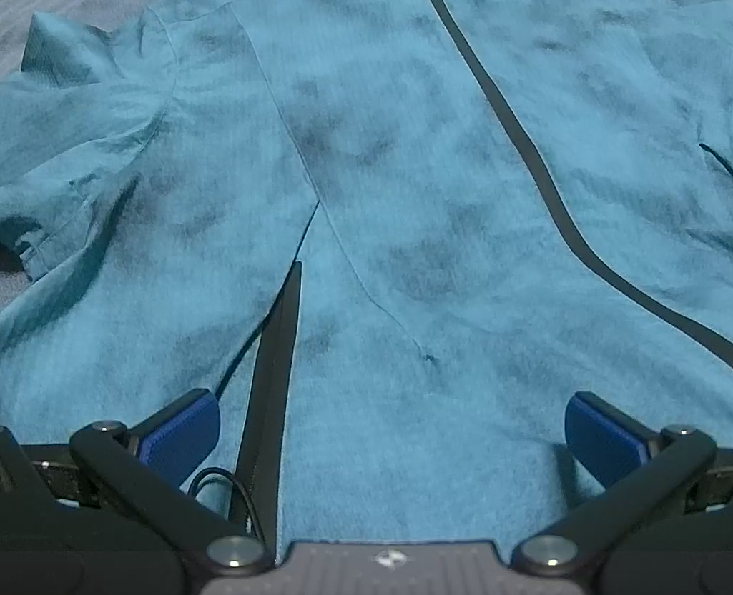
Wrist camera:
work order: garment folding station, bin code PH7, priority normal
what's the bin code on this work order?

the bin code is PH7.

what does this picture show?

a robot gripper is held open over a piece of blue clothing with dark zip strips that's laid out flat.

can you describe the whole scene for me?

a blue garment is spread out with some wrinkles, and a long dark strip curves down across it. a black gripper with two blue-padded fingers reaches in from the bottom, and a bit of grey surface shows at the left edge.

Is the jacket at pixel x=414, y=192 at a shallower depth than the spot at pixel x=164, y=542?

no

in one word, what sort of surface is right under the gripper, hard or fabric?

fabric

